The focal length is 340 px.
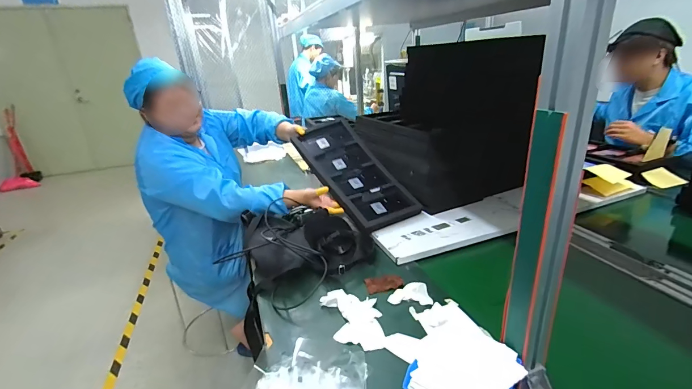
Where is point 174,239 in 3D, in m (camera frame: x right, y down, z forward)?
(-0.664, 0.172, 1.302)

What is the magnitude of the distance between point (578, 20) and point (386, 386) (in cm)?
55.6

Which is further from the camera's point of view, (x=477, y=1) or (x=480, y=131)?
(x=477, y=1)

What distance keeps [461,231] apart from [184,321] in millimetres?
1558

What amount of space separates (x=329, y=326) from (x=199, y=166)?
736mm

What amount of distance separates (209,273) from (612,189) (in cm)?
148.9

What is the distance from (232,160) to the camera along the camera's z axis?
139.3 cm

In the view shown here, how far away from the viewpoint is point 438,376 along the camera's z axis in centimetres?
51.6

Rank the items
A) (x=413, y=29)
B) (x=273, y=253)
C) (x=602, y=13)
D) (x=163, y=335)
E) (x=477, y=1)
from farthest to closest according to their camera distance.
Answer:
(x=413, y=29) > (x=477, y=1) > (x=163, y=335) > (x=273, y=253) > (x=602, y=13)

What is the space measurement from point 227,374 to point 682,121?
227.7 centimetres

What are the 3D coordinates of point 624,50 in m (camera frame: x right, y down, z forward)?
(1.342, -0.696, 1.623)

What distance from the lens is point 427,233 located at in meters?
0.95

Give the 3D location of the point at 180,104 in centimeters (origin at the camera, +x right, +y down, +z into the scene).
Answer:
(-56.7, -30.8, 115.3)

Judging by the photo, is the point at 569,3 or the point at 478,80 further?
the point at 478,80

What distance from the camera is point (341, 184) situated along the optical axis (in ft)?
3.62

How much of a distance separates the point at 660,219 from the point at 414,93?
1.01m

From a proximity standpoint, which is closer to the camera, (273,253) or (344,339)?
(344,339)

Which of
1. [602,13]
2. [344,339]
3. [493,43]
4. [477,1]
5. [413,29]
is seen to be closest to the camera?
[602,13]

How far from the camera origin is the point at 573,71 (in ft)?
1.16

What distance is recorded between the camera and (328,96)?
260.9 centimetres

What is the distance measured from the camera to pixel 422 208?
1.08 meters

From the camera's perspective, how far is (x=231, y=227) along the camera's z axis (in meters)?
1.36

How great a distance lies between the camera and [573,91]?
35.7 centimetres
